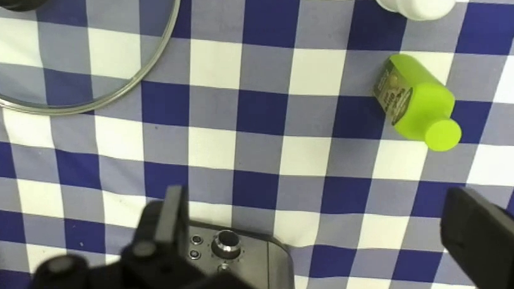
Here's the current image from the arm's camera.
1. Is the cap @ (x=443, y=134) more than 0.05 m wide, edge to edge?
No.
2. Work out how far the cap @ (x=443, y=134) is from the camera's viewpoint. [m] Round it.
Around 0.29 m.
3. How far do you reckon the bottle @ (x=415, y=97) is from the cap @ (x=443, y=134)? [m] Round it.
Around 0.04 m.
